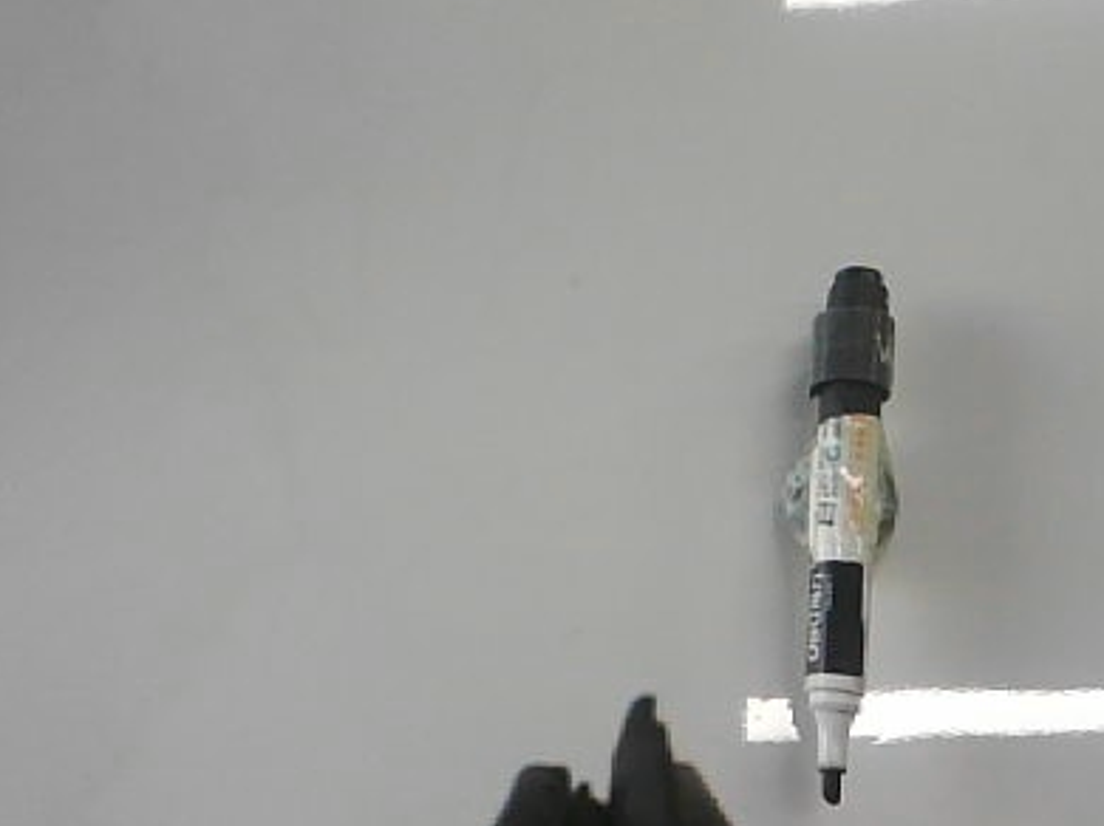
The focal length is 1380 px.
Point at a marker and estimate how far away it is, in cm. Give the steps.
Position in the image: (853, 335)
Endpoints: (807, 535), (883, 536)
Size in pixels = sqrt((883 - 807)**2 + (536 - 535)**2) = 76 px
Real size ~ 1.9 cm
Distance = focal length * real size / size in pixels = 1380 * 1.9 / 76 = 34.5 cm
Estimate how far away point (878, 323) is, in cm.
35.5
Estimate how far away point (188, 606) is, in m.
0.371
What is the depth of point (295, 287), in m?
0.389
